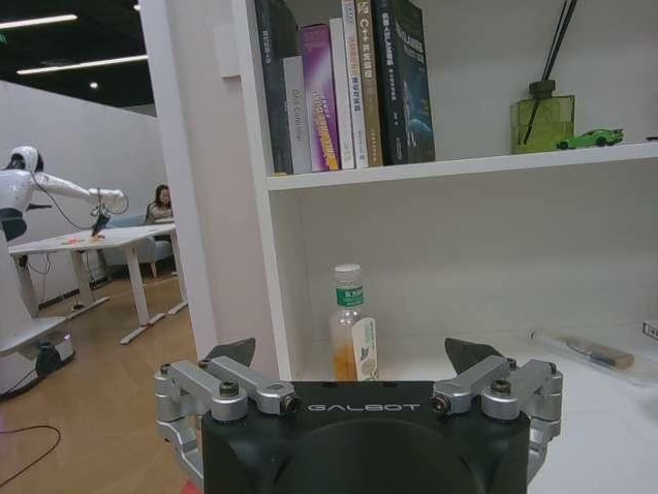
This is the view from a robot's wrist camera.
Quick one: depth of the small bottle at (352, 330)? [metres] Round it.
0.6
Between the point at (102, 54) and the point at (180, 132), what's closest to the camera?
point at (180, 132)
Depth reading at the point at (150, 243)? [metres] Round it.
4.7
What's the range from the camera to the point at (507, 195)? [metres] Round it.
0.8
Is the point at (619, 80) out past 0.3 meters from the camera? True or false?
true
